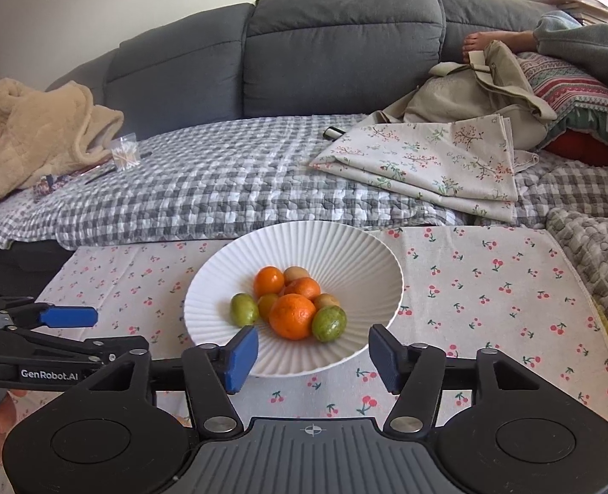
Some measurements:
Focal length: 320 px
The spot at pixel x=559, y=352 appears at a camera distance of 0.21 m.
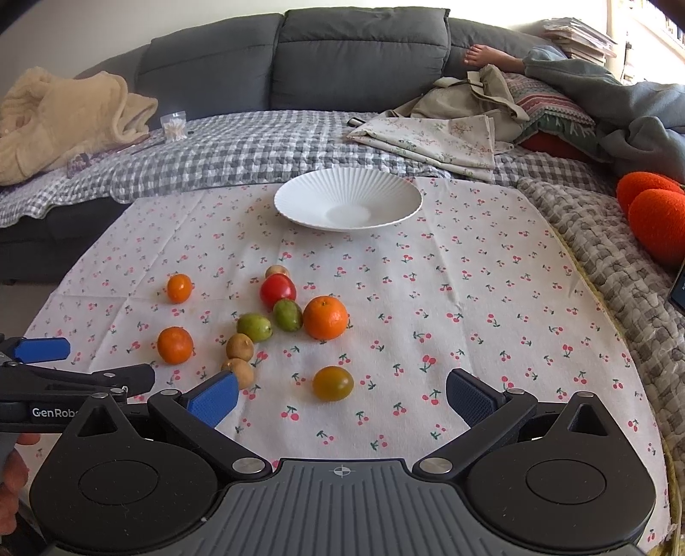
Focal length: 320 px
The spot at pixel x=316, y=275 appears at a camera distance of 0.37 m.
